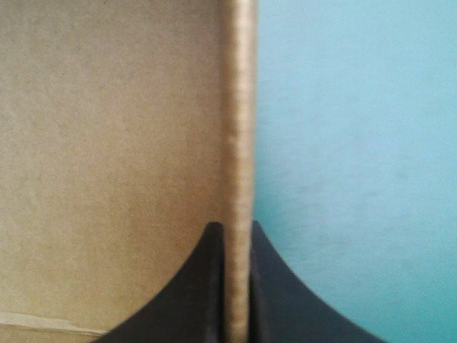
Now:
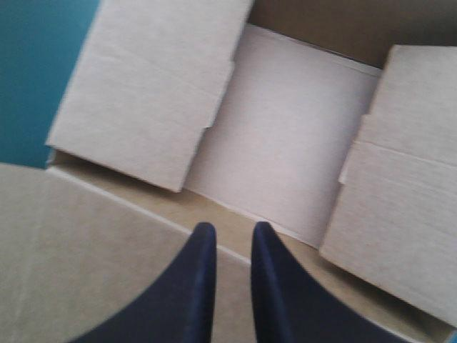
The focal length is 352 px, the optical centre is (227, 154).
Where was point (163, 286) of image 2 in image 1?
on the gripper
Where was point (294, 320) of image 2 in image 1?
on the gripper
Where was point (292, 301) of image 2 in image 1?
on the gripper
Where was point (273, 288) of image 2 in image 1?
on the gripper
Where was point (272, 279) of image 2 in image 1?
on the gripper
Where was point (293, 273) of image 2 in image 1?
on the gripper
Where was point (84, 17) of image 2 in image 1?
out of view
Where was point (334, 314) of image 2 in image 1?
on the gripper
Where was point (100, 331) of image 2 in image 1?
on the gripper
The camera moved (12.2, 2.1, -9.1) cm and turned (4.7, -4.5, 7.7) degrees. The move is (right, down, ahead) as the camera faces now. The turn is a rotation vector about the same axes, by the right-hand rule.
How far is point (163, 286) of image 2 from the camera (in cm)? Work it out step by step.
In image 1: it moves with the camera, so can't triangulate
Depth ≈ 8.0 cm
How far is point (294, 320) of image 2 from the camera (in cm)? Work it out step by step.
In image 1: it moves with the camera, so can't triangulate
Depth ≈ 6.6 cm
